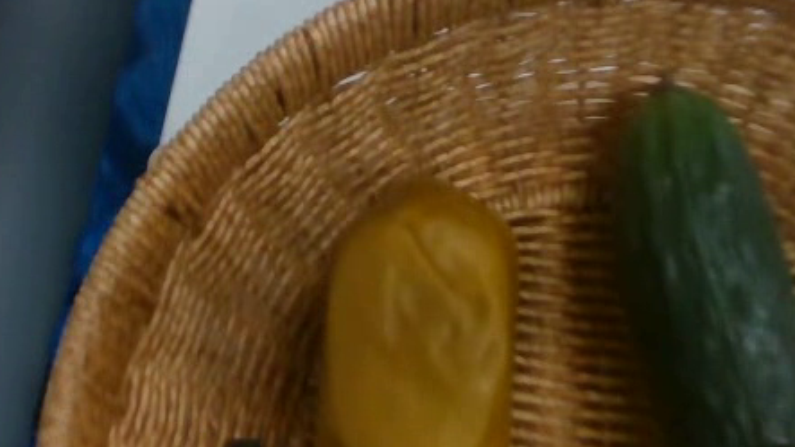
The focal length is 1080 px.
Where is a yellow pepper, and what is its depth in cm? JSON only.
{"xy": [422, 286], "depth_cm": 26.4}
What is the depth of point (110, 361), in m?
0.271
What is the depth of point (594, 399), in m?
0.302
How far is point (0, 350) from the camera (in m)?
0.672
